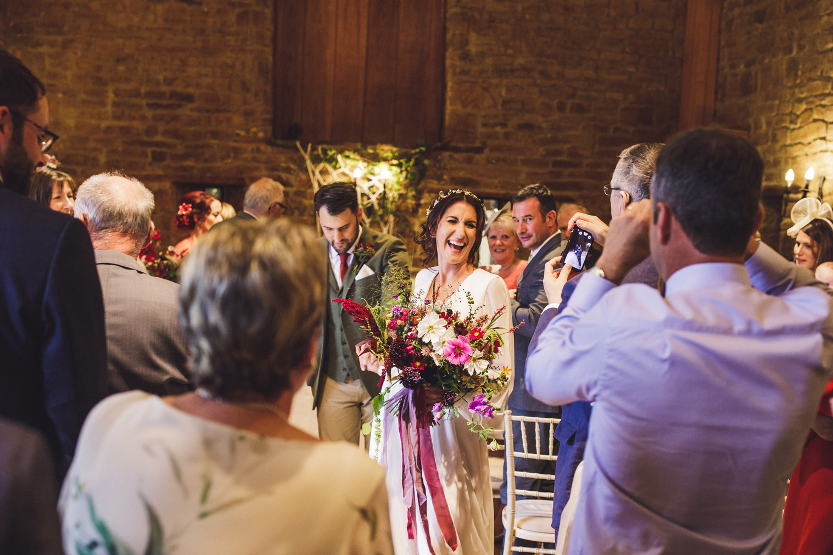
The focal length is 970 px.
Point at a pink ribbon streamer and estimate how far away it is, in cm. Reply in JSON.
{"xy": [420, 471], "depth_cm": 296.3}
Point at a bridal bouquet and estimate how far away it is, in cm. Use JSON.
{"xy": [424, 366], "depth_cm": 283.7}
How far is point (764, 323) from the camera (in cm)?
165.4
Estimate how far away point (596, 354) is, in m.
1.683
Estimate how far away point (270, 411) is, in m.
1.482
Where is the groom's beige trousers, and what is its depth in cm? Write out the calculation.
Location: (344, 410)
Endpoints: (336, 441), (350, 382)
Apparent span = √((350 - 336)² + (441 - 382)²) = 61 px
Real span ≈ 23.5 cm
Depth = focal length · real span / apparent span = 970 · 23.5 / 61 = 373.7 cm
